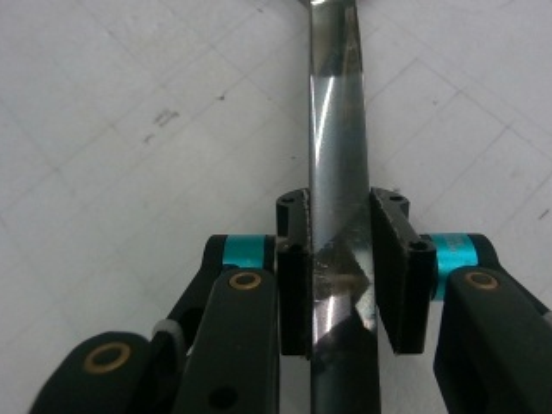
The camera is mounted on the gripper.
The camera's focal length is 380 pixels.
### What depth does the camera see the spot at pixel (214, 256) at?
8.1cm.

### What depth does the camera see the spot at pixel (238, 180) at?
12.2cm.

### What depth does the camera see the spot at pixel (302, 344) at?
7.5cm.

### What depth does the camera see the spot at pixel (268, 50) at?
13.6cm.

